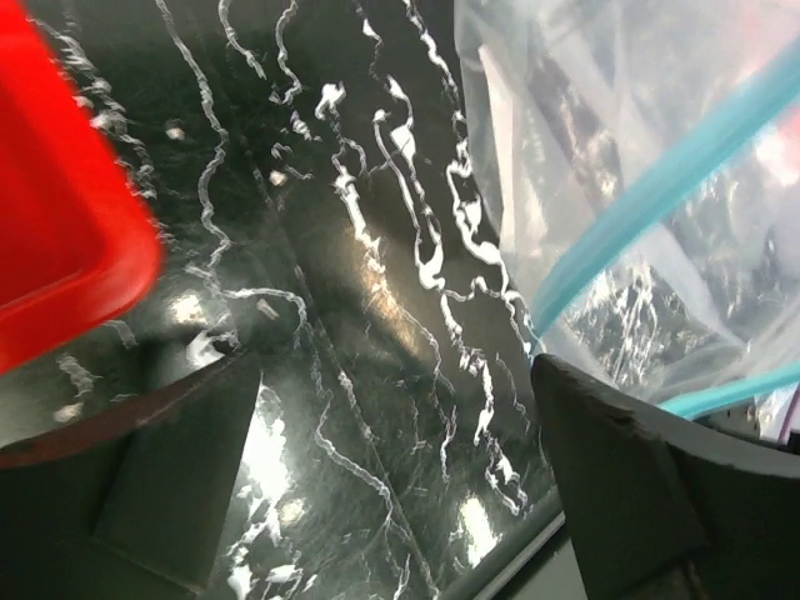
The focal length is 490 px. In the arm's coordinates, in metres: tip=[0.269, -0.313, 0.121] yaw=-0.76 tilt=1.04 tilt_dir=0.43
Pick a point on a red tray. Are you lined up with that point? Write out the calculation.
Red tray: pixel (93, 230)
Spot straight below the gripper: (282, 354)
Gap right in the image ≈ -0.080 m
Gap up in the image ≈ 0.038 m
Image right, in the arm's axes = (cos(yaw), sin(yaw)) = (cos(-0.76), sin(-0.76)) = (0.725, -0.689)
Image up, in the arm's axes = (-sin(yaw), cos(yaw)) = (0.689, 0.725)
Move = gap right × image right + gap up × image up = -0.080 × (0.725, -0.689) + 0.038 × (0.689, 0.725) = (-0.032, 0.083) m
Goal = tip + move = (0.269, -0.313) + (-0.032, 0.083) = (0.237, -0.230) m
Length of the move = √((-0.032)² + 0.083²) = 0.089 m
Lined up (within 0.02 m)? 0.089 ≥ 0.02, so no
